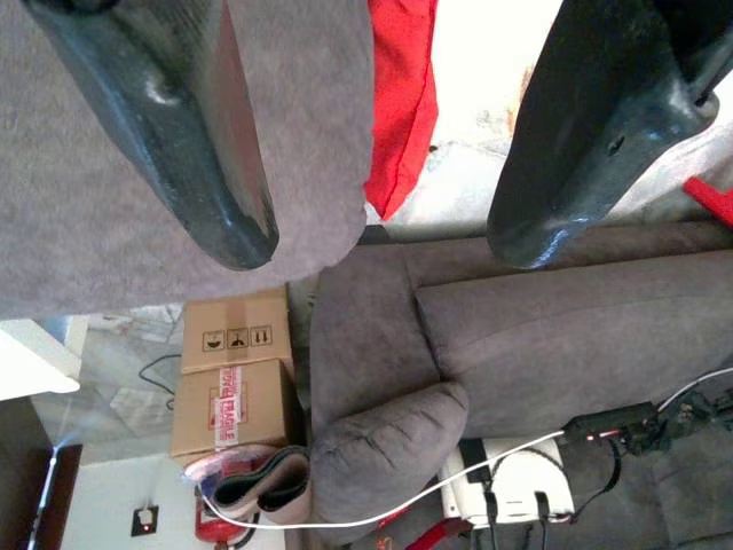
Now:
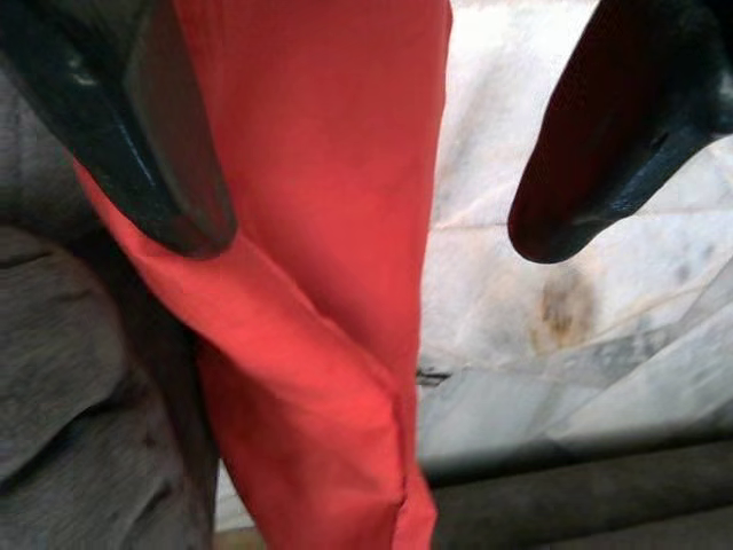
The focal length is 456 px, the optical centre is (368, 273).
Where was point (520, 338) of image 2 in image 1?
[498, 118]
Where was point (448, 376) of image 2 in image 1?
[436, 148]
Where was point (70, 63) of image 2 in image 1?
on the gripper
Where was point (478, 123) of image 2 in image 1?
out of view
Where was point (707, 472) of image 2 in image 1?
[624, 242]
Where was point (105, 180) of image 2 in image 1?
on the gripper
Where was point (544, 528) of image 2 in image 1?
[496, 271]
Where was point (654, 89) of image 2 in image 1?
on the gripper
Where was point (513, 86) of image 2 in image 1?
out of view
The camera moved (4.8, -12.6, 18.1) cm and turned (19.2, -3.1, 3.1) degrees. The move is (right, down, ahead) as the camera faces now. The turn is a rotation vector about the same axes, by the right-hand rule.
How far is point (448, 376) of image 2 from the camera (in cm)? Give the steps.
In image 1: (436, 148)
Lens distortion: small
Corrected for the turn = (436, 148) rotated by (-19.2, 3.1, -3.1) degrees = (456, 299)
Disparity in y = 299 - 376 = -77 px
Pixels from centre = 299 - 273 = 26 px
Depth = (focal length · move down - pixels from centre · move ahead) / disparity = (456 · (-12.6) - 26 · 18.1) / (-77) = (-5745.6 - 470.6) / (-77) = -6216.2 / (-77) = 80.7 cm
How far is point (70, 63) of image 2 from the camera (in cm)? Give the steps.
In image 1: it moves with the camera, so can't triangulate
Depth by eye ≈ 5.1 cm
